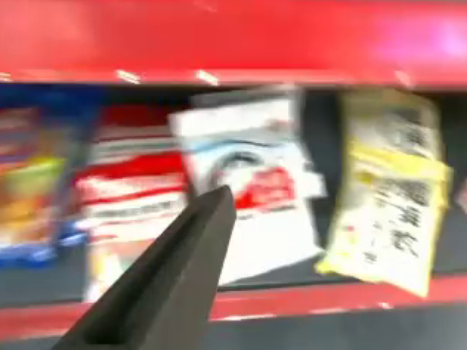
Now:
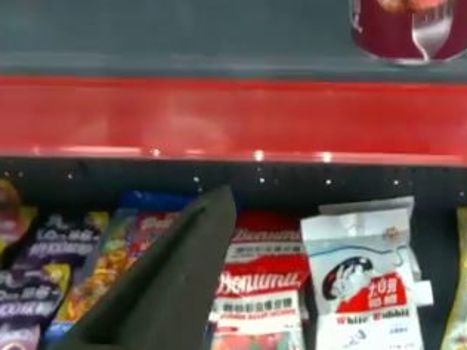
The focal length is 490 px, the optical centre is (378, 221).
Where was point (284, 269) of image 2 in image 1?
[162, 169]
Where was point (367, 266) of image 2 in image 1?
[251, 161]
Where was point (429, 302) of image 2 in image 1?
[318, 193]
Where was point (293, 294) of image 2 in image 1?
[176, 196]
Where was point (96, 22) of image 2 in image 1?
out of view
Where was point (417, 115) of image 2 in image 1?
[292, 26]
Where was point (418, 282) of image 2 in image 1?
[306, 174]
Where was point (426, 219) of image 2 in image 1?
[310, 107]
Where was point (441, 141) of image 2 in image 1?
[319, 53]
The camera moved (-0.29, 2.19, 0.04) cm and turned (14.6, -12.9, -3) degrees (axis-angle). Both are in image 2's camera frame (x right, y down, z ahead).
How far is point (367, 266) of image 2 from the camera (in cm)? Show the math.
In image 1: (251, 161)
Lens distortion: small
With the camera's turn undone = (251, 161) rotated by (-14.6, 12.9, 3) degrees = (364, 283)
Shift in y = 283 − 266 = 17 px
Pixels from centre = 283 − 221 = 62 px
Depth = (focal length × move down − pixels from centre × move ahead) ÷ shift = (490 × 2.19 − 62 × 0.04) ÷ 17 = (1073.1 − 2.48) ÷ 17 = 1070.62 ÷ 17 = 63.0 cm
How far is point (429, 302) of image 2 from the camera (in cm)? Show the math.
In image 1: (318, 193)
Lens distortion: small
With the camera's turn undone = (318, 193) rotated by (-14.6, 12.9, 3) degrees = (428, 319)
Shift in y = 319 − 302 = 17 px
Pixels from centre = 319 − 221 = 98 px
Depth = (focal length × move down − pixels from centre × move ahead) ÷ shift = (490 × 2.19 − 98 × 0.04) ÷ 17 = (1073.1 − 3.92) ÷ 17 = 1069.18 ÷ 17 = 62.9 cm
